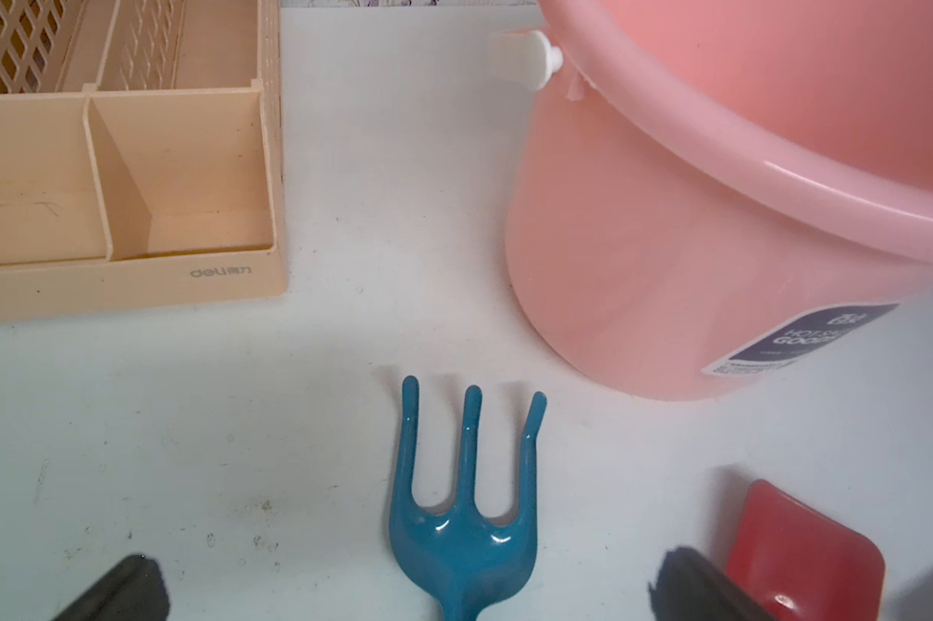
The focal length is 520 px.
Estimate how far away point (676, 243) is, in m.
0.185
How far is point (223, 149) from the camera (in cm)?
28.5
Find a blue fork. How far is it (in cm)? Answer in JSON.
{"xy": [465, 558], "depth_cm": 23.8}
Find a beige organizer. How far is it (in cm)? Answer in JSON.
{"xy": [67, 182], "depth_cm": 28.6}
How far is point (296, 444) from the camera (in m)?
0.266
